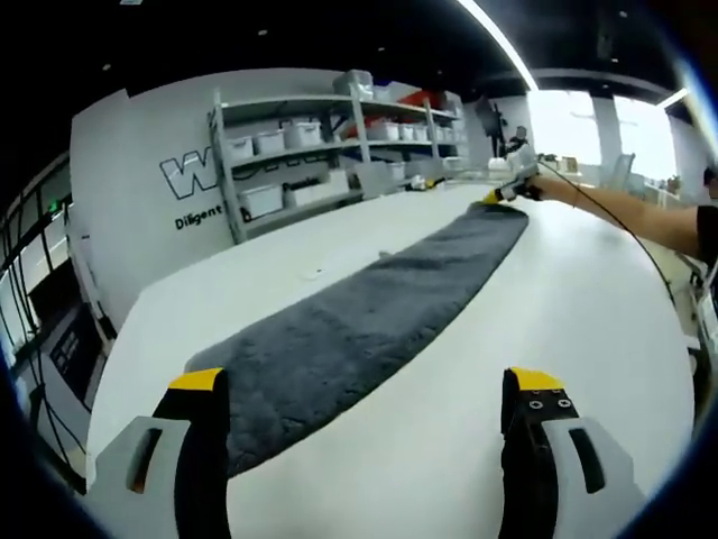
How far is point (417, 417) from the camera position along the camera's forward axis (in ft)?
0.472

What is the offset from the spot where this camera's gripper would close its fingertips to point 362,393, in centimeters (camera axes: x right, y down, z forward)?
(0.2, 4.8, 4.7)

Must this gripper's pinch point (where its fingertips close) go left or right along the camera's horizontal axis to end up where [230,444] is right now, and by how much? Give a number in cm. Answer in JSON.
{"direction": "left", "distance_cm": 9.7}

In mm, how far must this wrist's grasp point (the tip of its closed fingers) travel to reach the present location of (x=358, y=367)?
76

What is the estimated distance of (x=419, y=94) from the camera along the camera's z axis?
3.797 m

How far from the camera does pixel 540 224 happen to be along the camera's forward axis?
1.533 feet

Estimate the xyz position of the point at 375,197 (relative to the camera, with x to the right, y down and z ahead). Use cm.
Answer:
(11.1, -69.8, 224.0)

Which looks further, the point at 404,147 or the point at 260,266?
the point at 404,147

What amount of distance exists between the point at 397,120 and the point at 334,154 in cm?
150.8

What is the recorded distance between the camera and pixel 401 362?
0.196m

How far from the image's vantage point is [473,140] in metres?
4.689

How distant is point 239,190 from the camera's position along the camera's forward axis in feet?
7.256

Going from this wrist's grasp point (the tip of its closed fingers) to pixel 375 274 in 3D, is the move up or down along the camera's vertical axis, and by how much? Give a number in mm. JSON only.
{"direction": "up", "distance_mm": 42}

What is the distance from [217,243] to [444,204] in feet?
7.466

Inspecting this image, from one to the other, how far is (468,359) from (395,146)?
3829 millimetres

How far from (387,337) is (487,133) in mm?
2656

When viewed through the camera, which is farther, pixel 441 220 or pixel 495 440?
pixel 441 220

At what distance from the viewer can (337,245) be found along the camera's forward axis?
22.63 inches

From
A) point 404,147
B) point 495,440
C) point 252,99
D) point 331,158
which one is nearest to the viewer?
point 495,440

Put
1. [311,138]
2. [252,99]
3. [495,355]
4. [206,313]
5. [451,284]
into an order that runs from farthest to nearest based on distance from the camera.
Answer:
1. [311,138]
2. [252,99]
3. [206,313]
4. [451,284]
5. [495,355]

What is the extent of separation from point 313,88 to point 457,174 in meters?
2.421

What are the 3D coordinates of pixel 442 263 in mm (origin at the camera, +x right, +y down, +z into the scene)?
(119, -9, 347)

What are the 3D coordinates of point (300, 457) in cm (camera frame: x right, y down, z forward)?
(-4.4, 13.1, 12.3)

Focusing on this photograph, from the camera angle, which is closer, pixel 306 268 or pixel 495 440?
pixel 495 440

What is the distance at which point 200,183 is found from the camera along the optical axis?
1.901 meters

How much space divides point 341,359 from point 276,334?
0.093m

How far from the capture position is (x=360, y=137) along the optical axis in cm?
233.3
